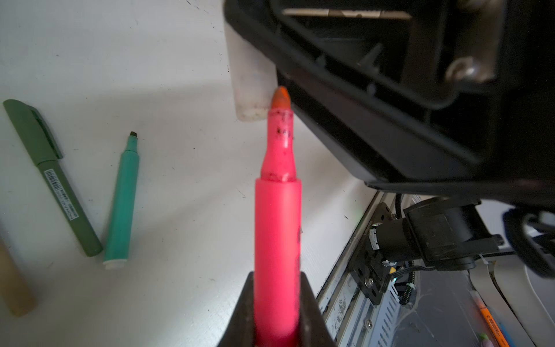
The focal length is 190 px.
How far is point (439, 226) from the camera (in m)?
0.266
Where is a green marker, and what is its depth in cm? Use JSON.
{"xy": [116, 254], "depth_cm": 15.2}
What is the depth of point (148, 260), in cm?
16.9
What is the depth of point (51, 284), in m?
0.136
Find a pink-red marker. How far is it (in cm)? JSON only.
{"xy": [278, 184], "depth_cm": 6.1}
